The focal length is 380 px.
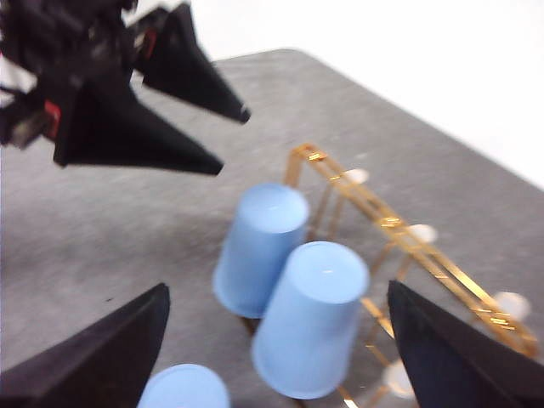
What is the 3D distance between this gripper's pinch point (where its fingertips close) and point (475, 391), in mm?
61

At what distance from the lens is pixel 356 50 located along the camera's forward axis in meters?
0.837

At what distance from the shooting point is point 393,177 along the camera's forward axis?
23.91 inches

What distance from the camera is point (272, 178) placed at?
22.73 inches

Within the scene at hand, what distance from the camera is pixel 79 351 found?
8.2 cm

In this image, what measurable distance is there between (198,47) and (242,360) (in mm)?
279

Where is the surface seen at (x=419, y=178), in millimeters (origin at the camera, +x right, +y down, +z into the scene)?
(223, -38, 609)

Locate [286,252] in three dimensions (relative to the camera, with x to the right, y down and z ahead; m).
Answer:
(0.006, 0.040, 0.308)

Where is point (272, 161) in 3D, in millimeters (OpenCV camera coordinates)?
(-10, -65, 609)

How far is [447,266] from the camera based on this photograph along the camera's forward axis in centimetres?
25.2

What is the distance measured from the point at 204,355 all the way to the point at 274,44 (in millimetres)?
886

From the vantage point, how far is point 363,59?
83.3 centimetres

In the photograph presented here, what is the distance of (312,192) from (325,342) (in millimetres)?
314

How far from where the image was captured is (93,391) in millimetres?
82

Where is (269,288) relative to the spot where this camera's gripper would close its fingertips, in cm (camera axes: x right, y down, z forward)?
(-0.9, 4.5, 20.9)

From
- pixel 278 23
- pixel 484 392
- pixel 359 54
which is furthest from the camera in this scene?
pixel 278 23

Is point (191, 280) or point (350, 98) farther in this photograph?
point (350, 98)

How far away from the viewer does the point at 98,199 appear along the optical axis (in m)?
0.508

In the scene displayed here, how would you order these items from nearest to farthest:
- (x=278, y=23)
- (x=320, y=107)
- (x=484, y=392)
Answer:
(x=484, y=392) → (x=320, y=107) → (x=278, y=23)

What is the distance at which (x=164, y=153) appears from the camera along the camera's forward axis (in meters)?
0.227

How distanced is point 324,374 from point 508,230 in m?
0.390

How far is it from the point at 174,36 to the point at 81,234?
0.301m

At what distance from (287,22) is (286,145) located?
0.493 meters

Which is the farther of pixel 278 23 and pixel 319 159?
pixel 278 23

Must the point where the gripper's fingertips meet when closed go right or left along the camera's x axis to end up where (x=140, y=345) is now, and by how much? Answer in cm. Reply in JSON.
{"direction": "left", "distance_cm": 3.7}

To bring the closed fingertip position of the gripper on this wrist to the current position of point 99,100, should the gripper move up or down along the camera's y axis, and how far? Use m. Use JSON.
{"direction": "up", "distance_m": 0.084}
